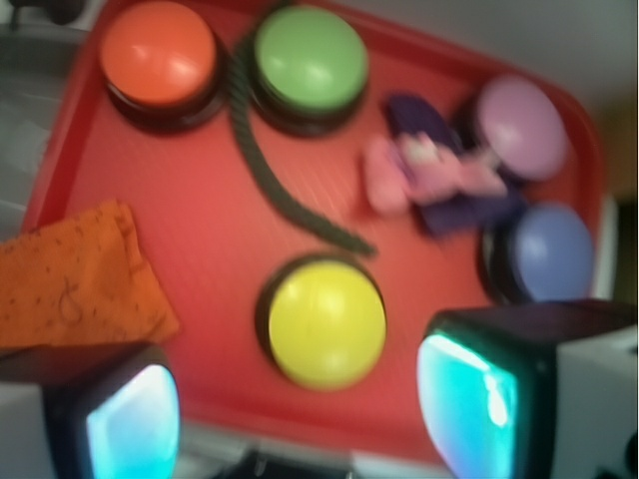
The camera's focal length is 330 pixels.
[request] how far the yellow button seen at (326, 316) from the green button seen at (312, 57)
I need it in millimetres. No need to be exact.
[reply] ~162 millimeters
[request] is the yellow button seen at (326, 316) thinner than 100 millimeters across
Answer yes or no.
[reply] yes
